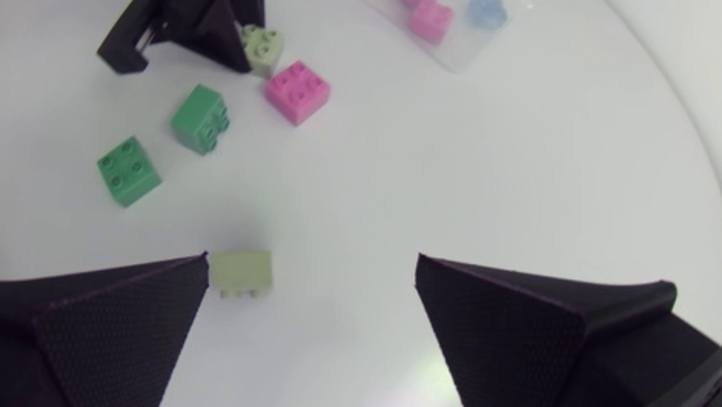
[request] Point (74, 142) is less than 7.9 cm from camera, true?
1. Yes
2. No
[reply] 2.
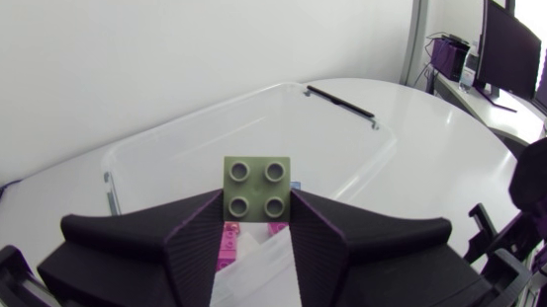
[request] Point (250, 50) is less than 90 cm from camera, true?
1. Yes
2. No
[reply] 1.
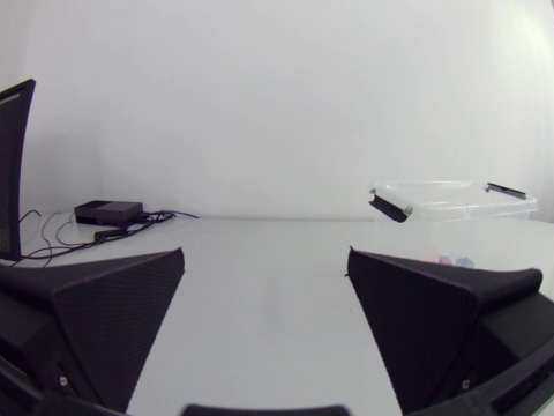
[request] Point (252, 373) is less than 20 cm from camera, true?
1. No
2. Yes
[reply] 1.
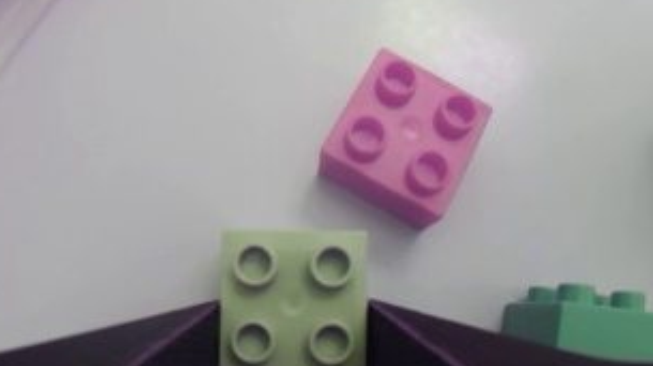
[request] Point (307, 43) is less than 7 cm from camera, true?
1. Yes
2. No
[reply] 2.
